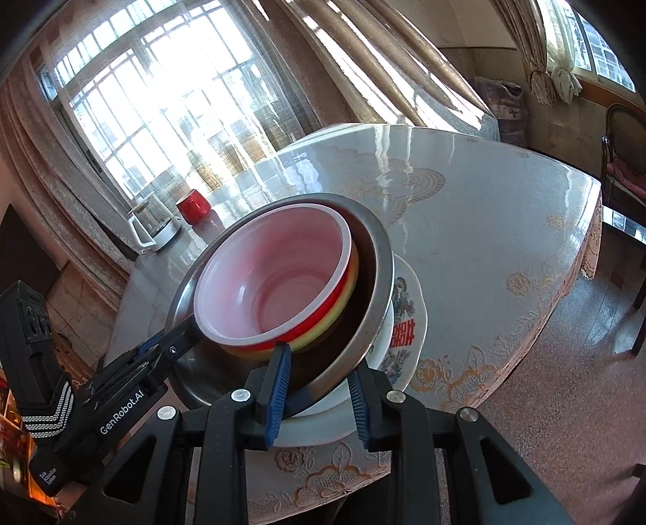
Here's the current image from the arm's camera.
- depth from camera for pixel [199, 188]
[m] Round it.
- It's roughly 1.08 metres from the lens.
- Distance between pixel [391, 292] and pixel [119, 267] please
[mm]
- Around 1363 millimetres.
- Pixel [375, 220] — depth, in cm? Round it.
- Somewhere near 15 centimetres.
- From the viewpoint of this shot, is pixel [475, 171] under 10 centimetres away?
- no
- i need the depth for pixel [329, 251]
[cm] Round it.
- It's 18 centimetres away.
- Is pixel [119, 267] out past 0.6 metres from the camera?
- yes
